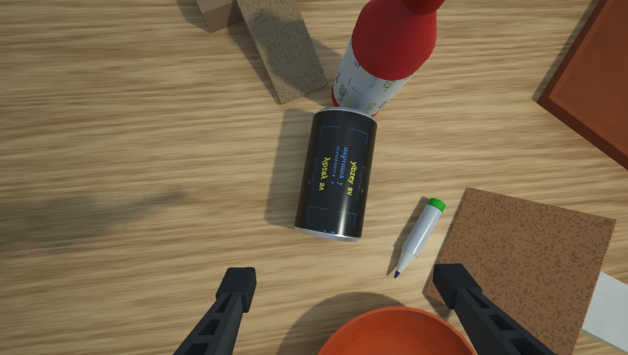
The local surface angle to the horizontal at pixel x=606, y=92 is 0 deg.
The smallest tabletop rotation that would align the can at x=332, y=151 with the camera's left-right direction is 80 deg.
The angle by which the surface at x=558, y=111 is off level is 89 deg.
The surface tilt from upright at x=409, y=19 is 27 deg.
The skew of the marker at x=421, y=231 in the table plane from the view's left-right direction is 57 deg.
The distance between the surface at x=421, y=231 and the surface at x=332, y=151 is 0.135 m.
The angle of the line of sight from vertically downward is 9 deg.
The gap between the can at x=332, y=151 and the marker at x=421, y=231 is 0.056 m.
